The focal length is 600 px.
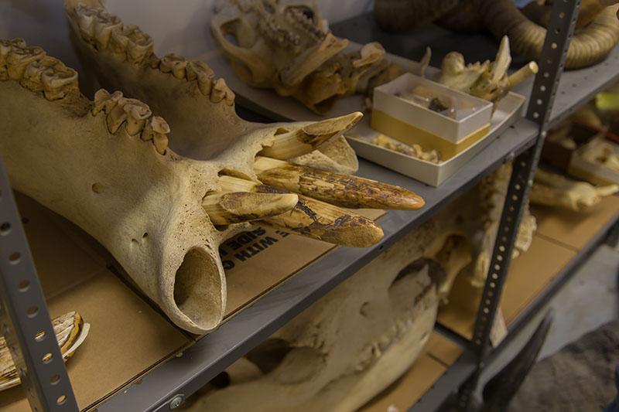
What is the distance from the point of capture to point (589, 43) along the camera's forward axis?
61.0 inches

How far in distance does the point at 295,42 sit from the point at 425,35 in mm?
712

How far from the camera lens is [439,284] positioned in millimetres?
1627

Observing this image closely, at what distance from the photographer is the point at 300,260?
944 mm

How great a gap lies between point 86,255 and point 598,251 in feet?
7.35

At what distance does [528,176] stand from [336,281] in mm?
711

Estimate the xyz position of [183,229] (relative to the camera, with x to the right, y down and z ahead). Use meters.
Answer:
(-0.16, 0.03, 0.74)

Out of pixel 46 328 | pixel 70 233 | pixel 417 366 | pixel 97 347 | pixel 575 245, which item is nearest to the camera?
pixel 46 328

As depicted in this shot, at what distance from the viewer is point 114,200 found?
0.81m

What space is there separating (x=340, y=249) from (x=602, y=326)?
1.38 metres

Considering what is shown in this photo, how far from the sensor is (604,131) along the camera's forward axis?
94.8 inches

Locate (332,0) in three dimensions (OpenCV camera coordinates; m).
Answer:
(0.06, -0.57, 1.66)

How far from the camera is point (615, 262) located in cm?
249

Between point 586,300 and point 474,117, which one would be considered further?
point 586,300

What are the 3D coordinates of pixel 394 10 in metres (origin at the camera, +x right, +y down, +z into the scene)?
(0.23, -0.54, 1.66)

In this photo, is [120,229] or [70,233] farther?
[70,233]

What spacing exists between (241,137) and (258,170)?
6 cm

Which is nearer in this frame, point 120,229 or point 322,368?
point 120,229

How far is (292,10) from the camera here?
127cm

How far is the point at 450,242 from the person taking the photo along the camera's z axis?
175 cm

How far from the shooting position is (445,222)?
1623mm

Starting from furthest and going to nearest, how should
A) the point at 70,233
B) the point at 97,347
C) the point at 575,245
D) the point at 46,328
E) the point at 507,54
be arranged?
the point at 575,245 → the point at 507,54 → the point at 70,233 → the point at 97,347 → the point at 46,328

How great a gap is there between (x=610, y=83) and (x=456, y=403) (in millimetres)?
1022
